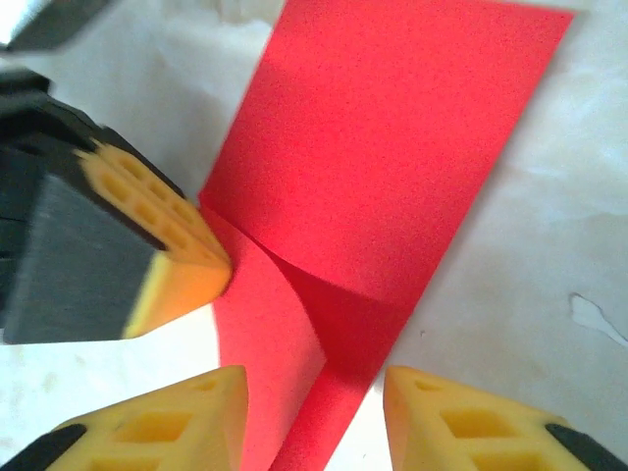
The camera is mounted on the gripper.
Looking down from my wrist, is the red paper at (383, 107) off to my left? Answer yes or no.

No

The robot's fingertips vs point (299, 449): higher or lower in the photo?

Higher

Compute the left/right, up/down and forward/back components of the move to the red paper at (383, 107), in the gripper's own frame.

Right: 0.023 m / up: 0.056 m / forward: 0.067 m

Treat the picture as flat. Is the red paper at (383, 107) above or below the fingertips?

Above

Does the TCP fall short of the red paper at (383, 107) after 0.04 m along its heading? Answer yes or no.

Yes

